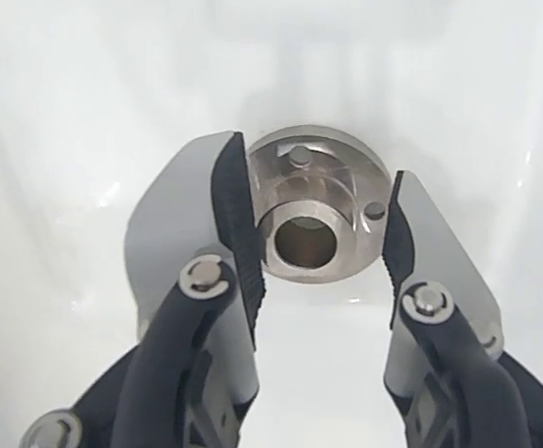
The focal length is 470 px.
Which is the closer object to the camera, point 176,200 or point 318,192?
point 176,200

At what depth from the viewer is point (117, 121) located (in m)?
0.15

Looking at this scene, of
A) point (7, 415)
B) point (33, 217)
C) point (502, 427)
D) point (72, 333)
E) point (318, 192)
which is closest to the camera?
point (502, 427)

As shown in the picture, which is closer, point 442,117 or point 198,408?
point 198,408

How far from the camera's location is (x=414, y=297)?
3.48 inches

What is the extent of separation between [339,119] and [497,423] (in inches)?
3.85

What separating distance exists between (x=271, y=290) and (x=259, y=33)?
3.74 inches

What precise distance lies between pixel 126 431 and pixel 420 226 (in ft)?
0.24

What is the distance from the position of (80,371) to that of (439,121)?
18.9 centimetres

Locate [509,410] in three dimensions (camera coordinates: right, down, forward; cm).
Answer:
(3.6, 2.9, 7.0)

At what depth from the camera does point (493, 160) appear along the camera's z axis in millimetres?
143

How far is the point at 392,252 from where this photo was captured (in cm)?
11.2

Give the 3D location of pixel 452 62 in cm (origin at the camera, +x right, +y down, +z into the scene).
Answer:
(5.3, -4.7, 12.9)

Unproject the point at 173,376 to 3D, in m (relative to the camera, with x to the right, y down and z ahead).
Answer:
(-0.016, 0.024, 0.079)

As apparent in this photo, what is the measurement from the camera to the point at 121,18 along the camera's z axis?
13.7 cm

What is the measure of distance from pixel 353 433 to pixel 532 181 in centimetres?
14.5

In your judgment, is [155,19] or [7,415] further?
[7,415]

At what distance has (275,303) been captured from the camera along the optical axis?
7.35 inches

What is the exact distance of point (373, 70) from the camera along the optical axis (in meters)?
0.13

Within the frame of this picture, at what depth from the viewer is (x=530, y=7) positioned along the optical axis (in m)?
0.12

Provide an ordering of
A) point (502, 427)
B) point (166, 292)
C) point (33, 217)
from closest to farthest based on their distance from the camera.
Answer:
point (502, 427) → point (166, 292) → point (33, 217)

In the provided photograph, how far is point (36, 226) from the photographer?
7.21 inches

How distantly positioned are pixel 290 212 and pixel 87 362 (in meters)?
0.14
